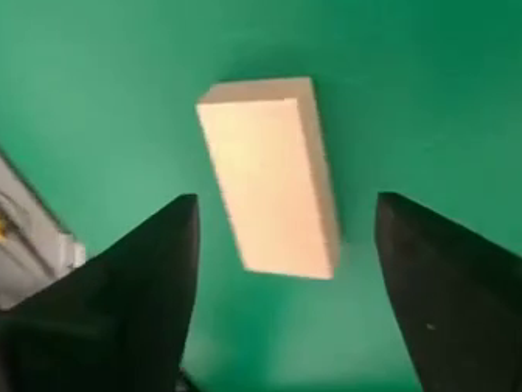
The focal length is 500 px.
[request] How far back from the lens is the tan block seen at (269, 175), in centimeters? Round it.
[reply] 15
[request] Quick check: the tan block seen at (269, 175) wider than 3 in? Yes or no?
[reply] no
